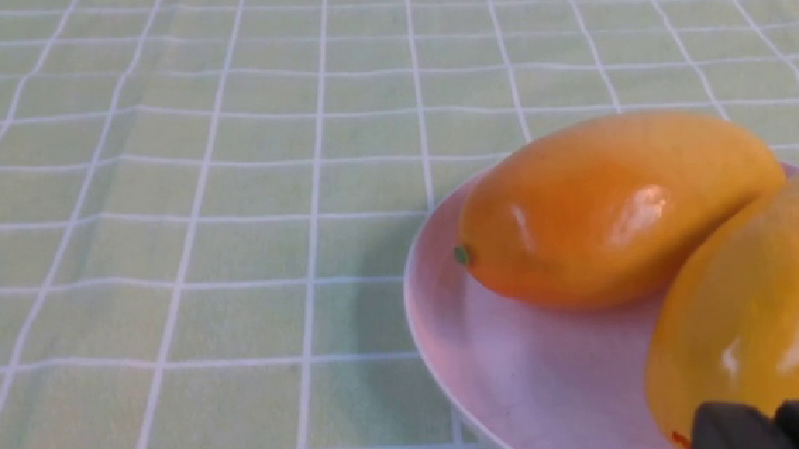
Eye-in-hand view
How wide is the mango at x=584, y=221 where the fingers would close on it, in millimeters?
Close to 65 millimetres.
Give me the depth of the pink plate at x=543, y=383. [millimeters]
The depth is 284 millimetres.
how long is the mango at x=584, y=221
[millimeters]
around 114 millimetres
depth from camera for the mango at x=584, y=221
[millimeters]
Its depth is about 276 millimetres.
